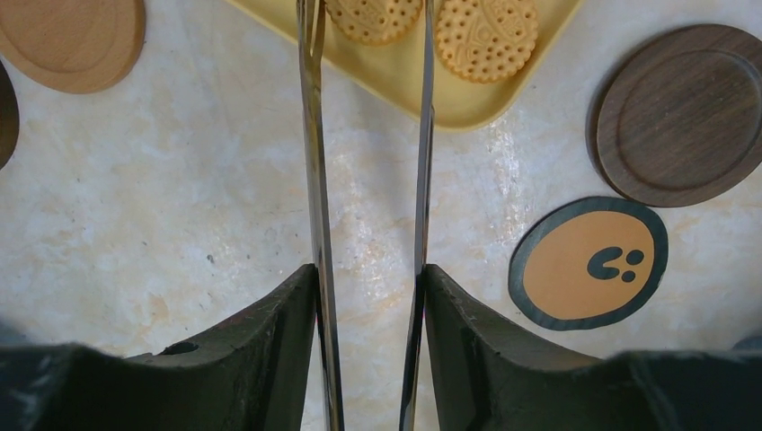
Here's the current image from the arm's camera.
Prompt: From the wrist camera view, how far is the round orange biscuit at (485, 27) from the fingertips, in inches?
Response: My estimate: 5.0 in.

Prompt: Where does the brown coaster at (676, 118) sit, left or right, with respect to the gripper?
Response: Right, as far as I can tell.

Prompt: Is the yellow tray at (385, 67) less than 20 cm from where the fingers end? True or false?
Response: True

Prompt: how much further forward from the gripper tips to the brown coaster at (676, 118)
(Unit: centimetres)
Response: Around 8.3 cm to go.

